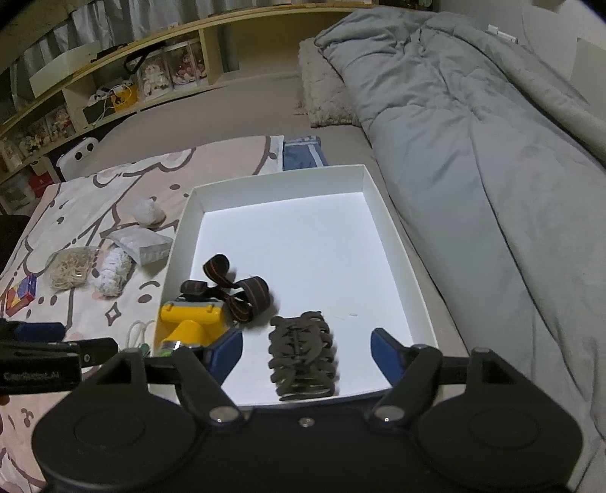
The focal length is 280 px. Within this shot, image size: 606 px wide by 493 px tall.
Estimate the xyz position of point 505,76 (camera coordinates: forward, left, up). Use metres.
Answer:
(0.418, -0.450, 0.428)

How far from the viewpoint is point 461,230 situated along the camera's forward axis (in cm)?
30.0

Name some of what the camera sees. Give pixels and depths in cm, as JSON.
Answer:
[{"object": "clip", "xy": [303, 353], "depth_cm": 23.7}, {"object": "headlamp", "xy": [189, 319], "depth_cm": 26.4}, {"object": "box", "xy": [280, 182], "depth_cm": 41.8}]

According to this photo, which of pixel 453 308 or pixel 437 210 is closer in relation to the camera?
pixel 453 308

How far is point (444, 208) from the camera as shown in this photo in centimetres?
32.8

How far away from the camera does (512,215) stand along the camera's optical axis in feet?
0.806

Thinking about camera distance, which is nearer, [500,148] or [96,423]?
[96,423]

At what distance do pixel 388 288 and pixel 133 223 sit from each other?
0.430 metres

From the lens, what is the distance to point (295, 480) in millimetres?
38

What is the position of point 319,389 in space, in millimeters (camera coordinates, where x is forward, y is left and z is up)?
(242, -9, -116)

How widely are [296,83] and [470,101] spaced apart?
66.4 centimetres

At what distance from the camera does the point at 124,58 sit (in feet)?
2.687

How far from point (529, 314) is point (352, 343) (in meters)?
0.189

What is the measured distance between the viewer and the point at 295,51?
1.010 m

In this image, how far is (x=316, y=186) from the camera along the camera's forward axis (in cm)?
42.8

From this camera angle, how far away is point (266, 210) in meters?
0.429

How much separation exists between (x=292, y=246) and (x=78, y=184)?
2.094 feet

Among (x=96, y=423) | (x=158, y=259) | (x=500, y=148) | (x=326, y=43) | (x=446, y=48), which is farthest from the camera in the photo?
(x=326, y=43)
